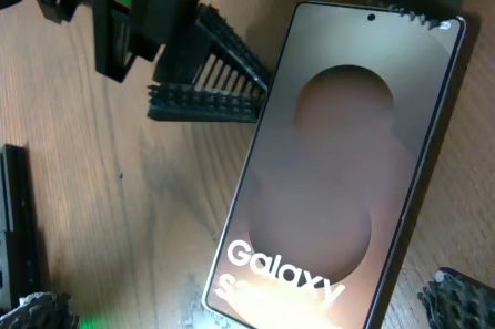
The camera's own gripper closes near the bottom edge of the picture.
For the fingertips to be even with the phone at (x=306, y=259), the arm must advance 7cm.
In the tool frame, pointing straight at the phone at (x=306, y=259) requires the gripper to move down.
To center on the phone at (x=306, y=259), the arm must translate right.
